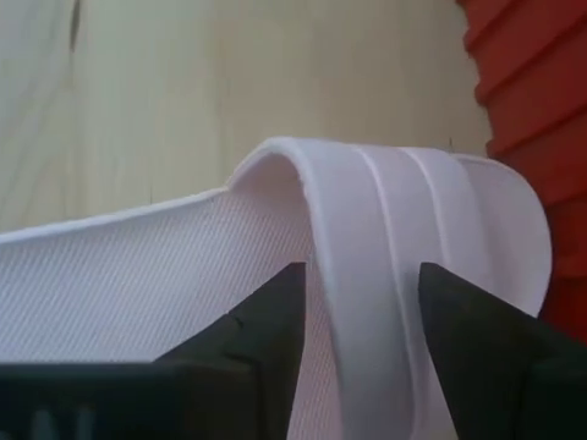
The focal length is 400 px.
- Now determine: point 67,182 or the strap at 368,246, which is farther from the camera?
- point 67,182
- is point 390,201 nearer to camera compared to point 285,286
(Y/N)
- N
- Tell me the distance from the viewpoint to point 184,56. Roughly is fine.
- 166 millimeters
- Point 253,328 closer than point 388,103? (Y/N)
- Y
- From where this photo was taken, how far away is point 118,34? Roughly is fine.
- 162 millimeters
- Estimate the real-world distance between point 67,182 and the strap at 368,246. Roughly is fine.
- 107 millimeters
